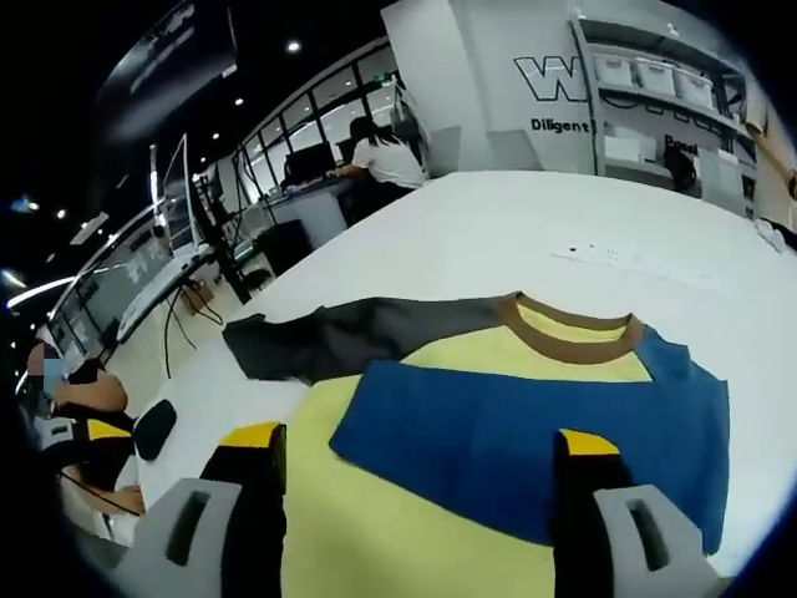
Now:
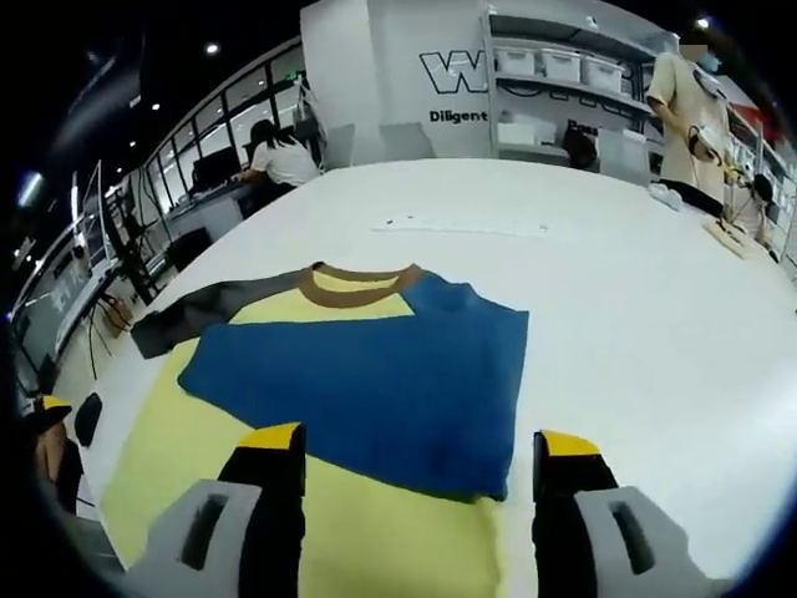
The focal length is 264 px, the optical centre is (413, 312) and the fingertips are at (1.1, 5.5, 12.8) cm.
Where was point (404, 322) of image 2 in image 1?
[645, 390]
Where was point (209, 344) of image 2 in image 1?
[379, 391]
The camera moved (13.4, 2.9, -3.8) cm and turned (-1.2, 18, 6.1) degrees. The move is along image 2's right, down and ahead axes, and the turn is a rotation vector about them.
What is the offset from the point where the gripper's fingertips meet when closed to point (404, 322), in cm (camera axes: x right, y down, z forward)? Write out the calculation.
Same point in image 1: (645, 390)
Lens distortion: too large to triangulate
Estimated depth ~ 21.4 cm
Right of the camera = (x - centre x) * depth / focal length = (404 - 413) * 21.4 / 264 = -0.7 cm
Down from the camera = (y - centre y) * depth / focal length = (322 - 312) * 21.4 / 264 = 0.8 cm
From the fingertips = (right, down, depth) - fingertips = (-0.7, 0.8, 21.4) - (1.1, 5.5, 12.8) = (-1.8, -4.7, 8.6) cm
Would the fingertips close on that exact spot? no
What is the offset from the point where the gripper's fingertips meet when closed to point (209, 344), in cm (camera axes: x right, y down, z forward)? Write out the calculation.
Same point in image 1: (379, 391)
Lens distortion: too large to triangulate
Estimated depth ~ 21.5 cm
Right of the camera ~ -21.5 cm
Down from the camera ~ 3.4 cm
From the fingertips = (right, down, depth) - fingertips = (-21.5, 3.4, 21.5) - (1.1, 5.5, 12.8) = (-22.6, -2.1, 8.7) cm
Would the fingertips close on that exact spot? no
